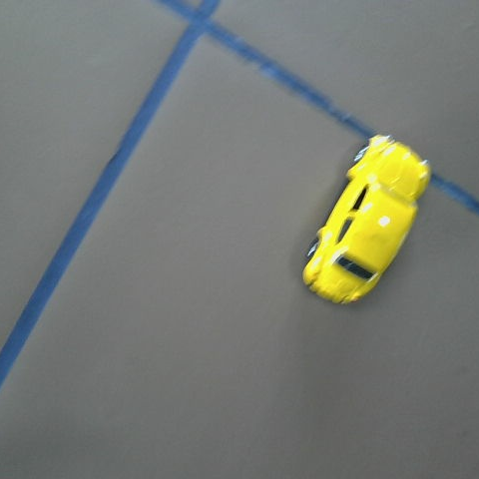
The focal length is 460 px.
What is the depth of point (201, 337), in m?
0.30
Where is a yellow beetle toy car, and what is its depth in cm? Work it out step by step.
Position in the image: (361, 237)
Edge pixels: (329, 299), (406, 146)
Span in pixels = √((406 − 329)² + (299 − 146)²) = 171 px
True span ≈ 11.0 cm
Distance = focal length × true span / span in pixels = 460 × 11.0 / 171 = 29.6 cm
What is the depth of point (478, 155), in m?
0.33
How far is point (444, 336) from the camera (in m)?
0.33
